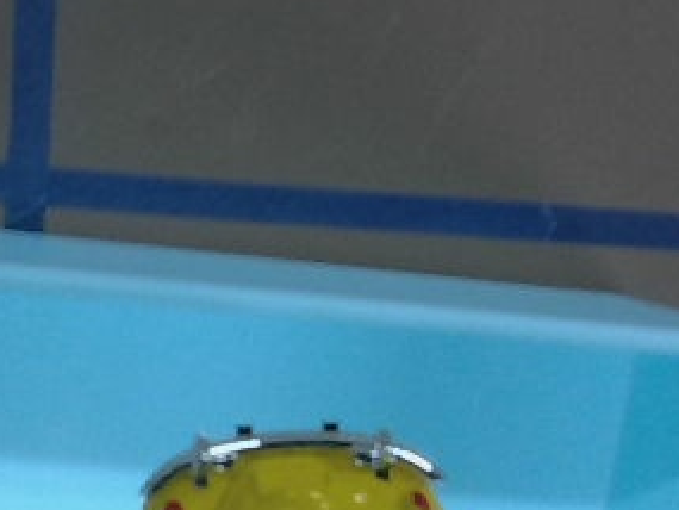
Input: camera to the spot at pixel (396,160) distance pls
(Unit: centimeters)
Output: 29.3cm
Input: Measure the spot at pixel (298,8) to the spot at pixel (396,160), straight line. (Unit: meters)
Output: 0.045m
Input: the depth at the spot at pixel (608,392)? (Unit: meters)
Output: 0.310m
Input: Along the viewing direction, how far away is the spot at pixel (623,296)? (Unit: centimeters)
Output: 30.8cm
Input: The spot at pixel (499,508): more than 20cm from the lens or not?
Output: yes
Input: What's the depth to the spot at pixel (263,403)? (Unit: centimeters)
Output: 29.3cm
